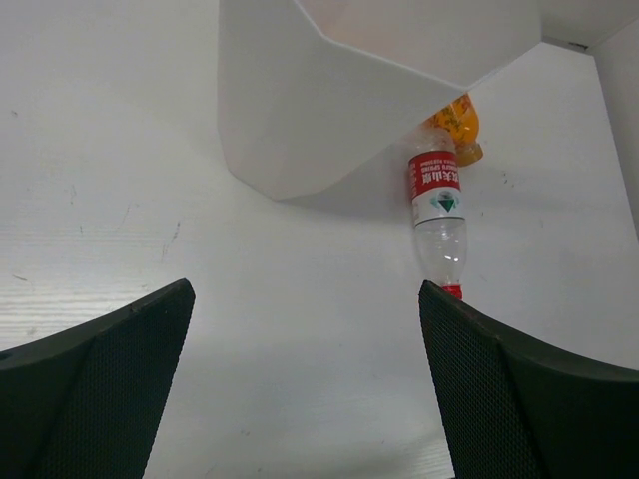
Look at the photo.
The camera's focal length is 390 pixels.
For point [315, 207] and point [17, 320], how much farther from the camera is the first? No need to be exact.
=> ~13 cm.
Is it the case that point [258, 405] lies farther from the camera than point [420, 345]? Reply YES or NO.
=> NO.
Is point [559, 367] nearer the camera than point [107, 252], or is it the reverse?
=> Point [559, 367].
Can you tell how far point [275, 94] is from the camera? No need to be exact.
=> ~26 cm.
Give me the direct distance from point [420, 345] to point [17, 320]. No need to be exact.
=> ~43 cm.
